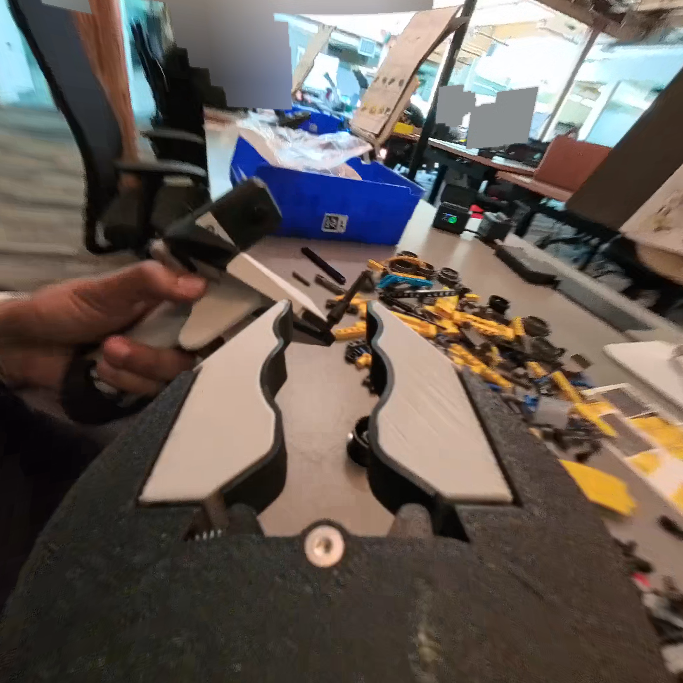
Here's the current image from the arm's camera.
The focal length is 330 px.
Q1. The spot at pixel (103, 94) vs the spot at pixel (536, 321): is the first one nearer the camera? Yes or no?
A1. No.

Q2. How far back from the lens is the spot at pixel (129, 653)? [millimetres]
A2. 42

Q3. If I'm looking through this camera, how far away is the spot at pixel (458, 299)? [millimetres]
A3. 477

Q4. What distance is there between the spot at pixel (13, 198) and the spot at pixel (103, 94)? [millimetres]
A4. 1515

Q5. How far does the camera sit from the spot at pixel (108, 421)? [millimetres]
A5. 206

